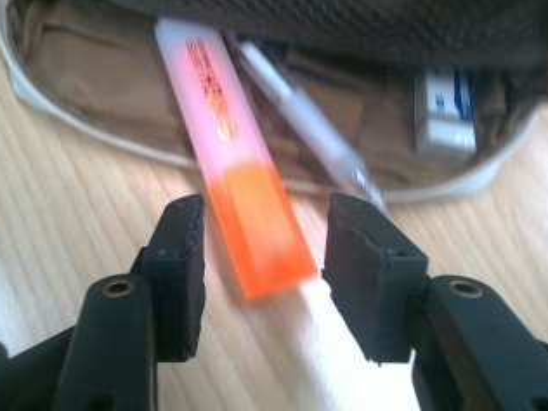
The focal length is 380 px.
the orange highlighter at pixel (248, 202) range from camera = 126 millimetres
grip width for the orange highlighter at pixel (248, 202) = 25 millimetres
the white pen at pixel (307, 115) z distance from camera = 140 millimetres
